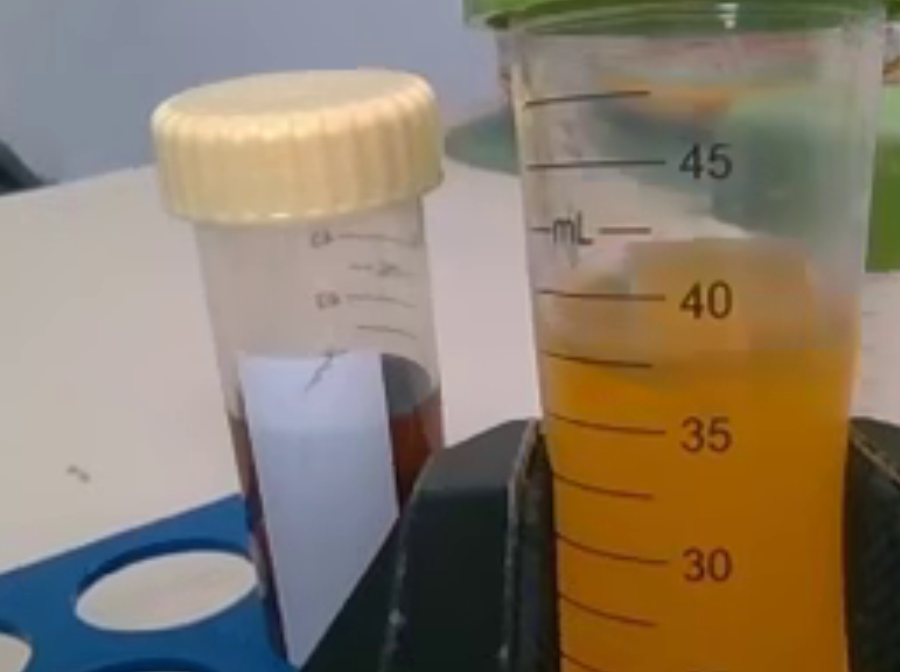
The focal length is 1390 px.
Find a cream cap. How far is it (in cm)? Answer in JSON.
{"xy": [288, 145], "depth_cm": 15.2}
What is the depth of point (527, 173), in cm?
9.8
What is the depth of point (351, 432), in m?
0.17
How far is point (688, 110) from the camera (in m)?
0.09
